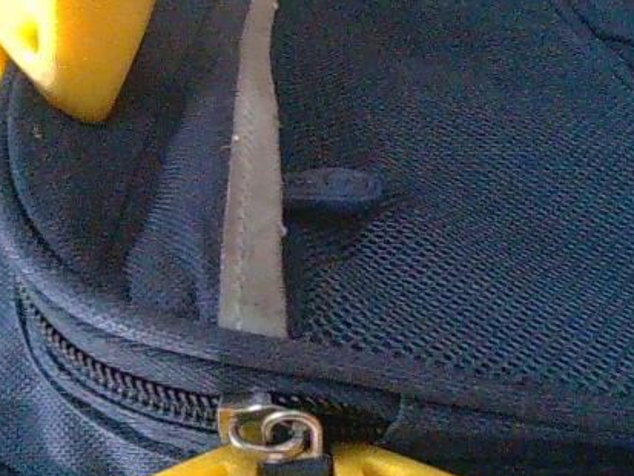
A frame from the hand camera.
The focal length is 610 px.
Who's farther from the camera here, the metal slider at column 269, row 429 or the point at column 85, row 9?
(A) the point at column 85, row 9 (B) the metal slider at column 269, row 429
(A)

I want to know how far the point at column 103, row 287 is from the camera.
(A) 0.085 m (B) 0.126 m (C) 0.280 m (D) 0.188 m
(A)

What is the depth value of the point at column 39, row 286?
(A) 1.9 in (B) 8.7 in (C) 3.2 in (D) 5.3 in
(C)

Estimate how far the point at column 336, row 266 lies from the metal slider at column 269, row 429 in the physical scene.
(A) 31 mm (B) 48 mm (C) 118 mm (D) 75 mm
(A)

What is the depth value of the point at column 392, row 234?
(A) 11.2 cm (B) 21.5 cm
(A)

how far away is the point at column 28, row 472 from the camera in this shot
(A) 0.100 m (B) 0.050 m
(A)

